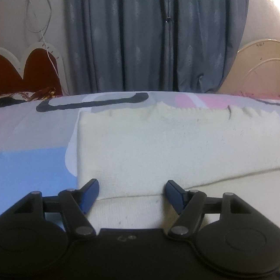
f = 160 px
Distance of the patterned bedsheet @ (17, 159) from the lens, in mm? 176 mm.
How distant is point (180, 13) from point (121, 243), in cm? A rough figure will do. 124 cm.
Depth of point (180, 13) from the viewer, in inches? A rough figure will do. 33 in.
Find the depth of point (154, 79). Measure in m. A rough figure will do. 1.16 m.
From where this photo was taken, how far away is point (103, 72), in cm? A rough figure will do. 102 cm.
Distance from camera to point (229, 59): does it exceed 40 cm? Yep.
